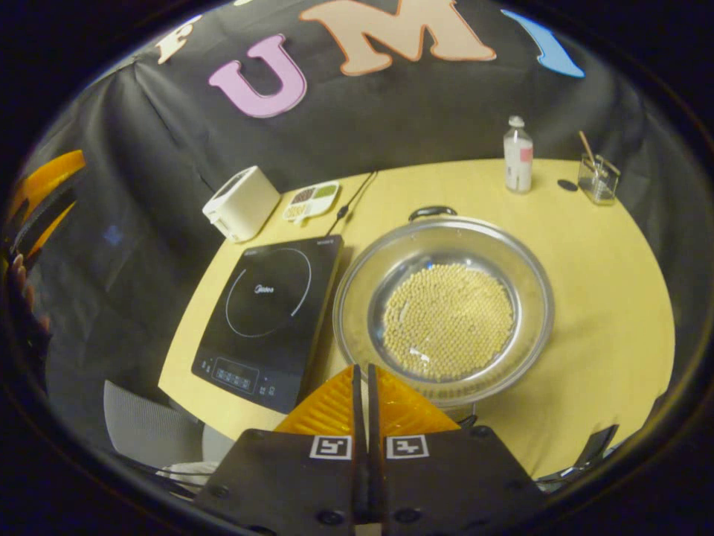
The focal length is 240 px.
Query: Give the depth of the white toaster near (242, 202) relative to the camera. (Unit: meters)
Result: 0.552 meters
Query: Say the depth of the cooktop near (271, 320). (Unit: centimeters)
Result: 33.5 centimeters
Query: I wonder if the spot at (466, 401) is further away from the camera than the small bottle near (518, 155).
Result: nope
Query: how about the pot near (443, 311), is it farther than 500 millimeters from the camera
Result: nope
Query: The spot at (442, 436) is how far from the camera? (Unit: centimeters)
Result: 5.9 centimeters
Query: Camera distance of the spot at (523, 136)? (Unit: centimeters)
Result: 29.9 centimeters
